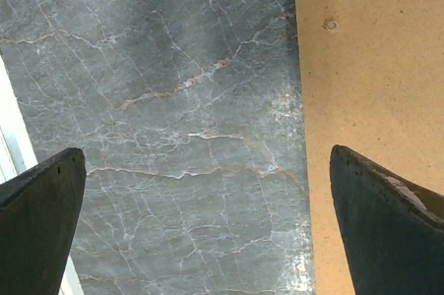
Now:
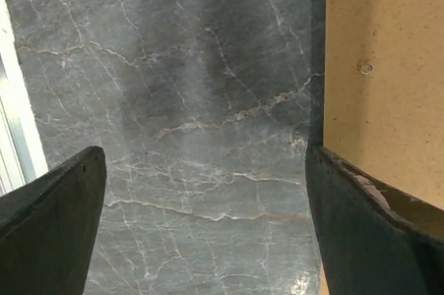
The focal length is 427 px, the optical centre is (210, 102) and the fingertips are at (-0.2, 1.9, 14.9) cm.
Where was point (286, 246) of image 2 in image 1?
[240, 195]
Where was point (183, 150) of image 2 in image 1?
[145, 117]
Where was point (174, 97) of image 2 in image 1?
[133, 72]
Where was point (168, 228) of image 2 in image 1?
[140, 190]
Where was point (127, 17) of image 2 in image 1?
[88, 6]
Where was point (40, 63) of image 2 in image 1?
[19, 52]
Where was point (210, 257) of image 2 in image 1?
[177, 212]
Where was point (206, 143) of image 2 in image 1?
[163, 109]
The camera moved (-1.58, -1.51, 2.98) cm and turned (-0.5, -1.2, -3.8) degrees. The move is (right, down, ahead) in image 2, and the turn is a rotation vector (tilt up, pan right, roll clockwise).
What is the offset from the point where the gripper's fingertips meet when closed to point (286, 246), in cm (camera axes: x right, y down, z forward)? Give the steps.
Match in image 1: (240, 195)
Lens distortion: small
With the camera's turn undone = (240, 195) rotated by (0.5, 1.2, 3.8) degrees = (243, 193)
Disparity in y = 193 - 246 = -53 px
Pixels from centre = 193 - 102 = 91 px
Depth = (focal length * move down - pixels from centre * move ahead) / disparity = (427 * (-1.51) - 91 * 2.98) / (-53) = (-644.77 - 271.18) / (-53) = -915.95 / (-53) = 17.3 cm
Right of the camera = (x - centre x) * depth / focal length = (286 - 210) * 17.3 / 427 = 3.1 cm
Down from the camera = (y - centre y) * depth / focal length = (246 - 102) * 17.3 / 427 = 5.8 cm
Offset = (right, down, depth) - fingertips = (3.1, 5.8, 17.3) - (-0.2, 1.9, 14.9) = (3.3, 3.9, 2.4) cm
Between the fingers? no
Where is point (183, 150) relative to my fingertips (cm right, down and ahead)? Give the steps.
Match in image 1: (145, 117)
Lens distortion: small
With the camera's turn undone = (145, 117) rotated by (0.5, 1.2, 3.8) degrees = (153, 109)
Disparity in y = 109 - 150 = -41 px
Pixels from centre = 109 - 102 = 7 px
Depth = (focal length * move down - pixels from centre * move ahead) / disparity = (427 * (-1.51) - 7 * 2.98) / (-41) = (-644.77 - 20.86) / (-41) = -665.63 / (-41) = 16.2 cm
Right of the camera = (x - centre x) * depth / focal length = (183 - 210) * 16.2 / 427 = -1.0 cm
Down from the camera = (y - centre y) * depth / focal length = (150 - 102) * 16.2 / 427 = 1.8 cm
Offset = (right, down, depth) - fingertips = (-1.0, 1.8, 16.2) - (-0.2, 1.9, 14.9) = (-0.8, -0.1, 1.3) cm
Between the fingers? maybe
